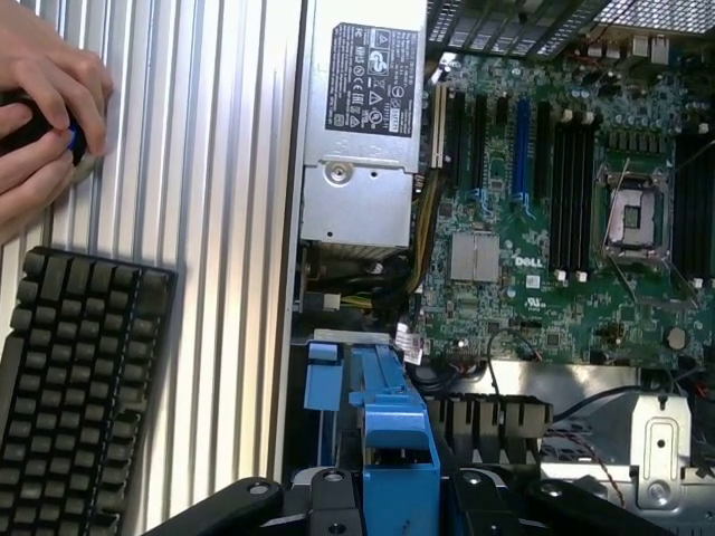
Prompt: distance from camera to the black keyboard? Answer None if you can't see it.
Response: 35.8 centimetres

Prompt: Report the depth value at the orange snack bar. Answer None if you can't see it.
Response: None

